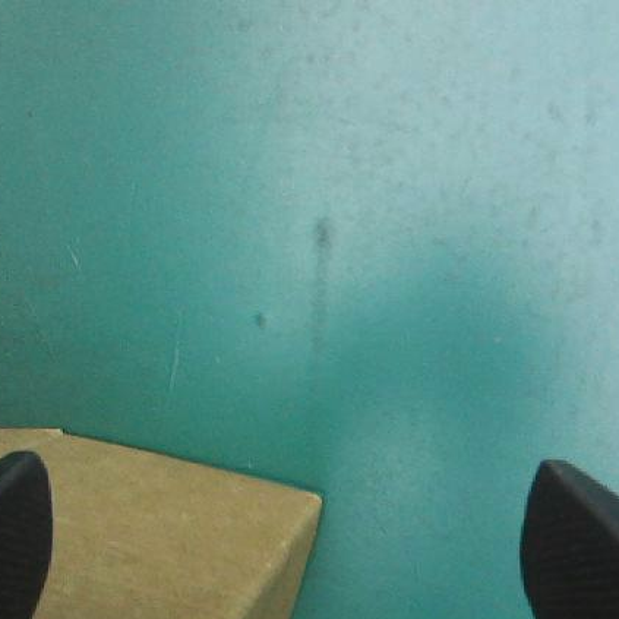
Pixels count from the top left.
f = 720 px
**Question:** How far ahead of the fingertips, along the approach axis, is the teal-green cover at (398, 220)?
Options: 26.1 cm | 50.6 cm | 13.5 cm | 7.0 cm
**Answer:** 13.5 cm

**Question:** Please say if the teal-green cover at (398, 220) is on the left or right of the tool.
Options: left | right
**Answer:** right

